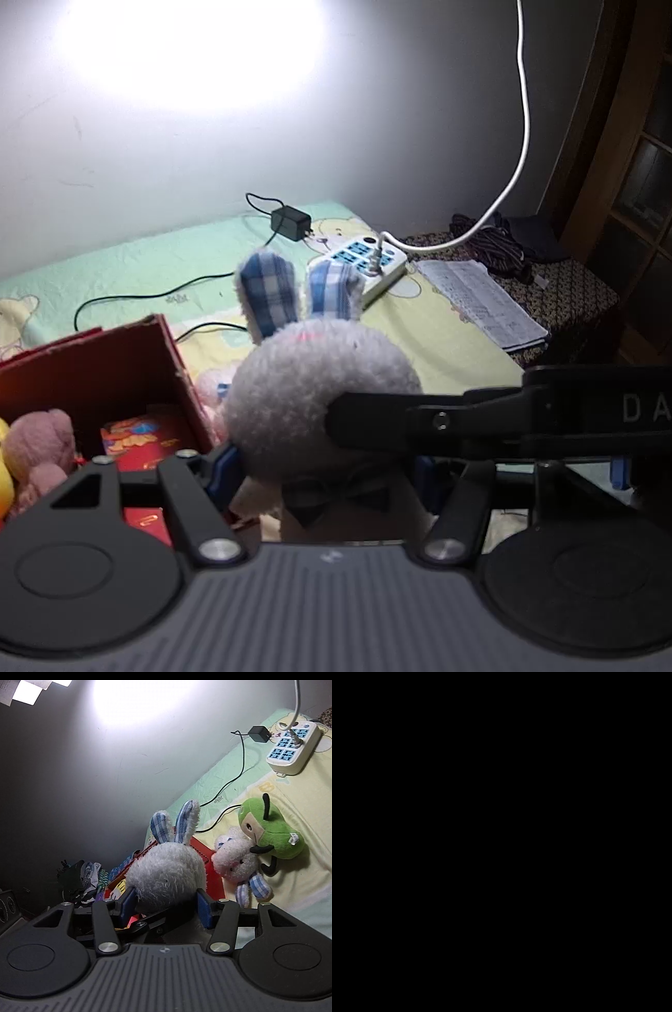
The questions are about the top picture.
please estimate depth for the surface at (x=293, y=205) About 75.9 cm.
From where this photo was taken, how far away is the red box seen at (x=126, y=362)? About 29.5 cm.
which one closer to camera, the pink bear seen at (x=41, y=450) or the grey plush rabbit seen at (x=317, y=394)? The grey plush rabbit.
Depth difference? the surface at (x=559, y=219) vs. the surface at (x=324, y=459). About 116.6 cm.
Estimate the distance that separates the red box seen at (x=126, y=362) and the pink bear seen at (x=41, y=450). About 11.0 cm.
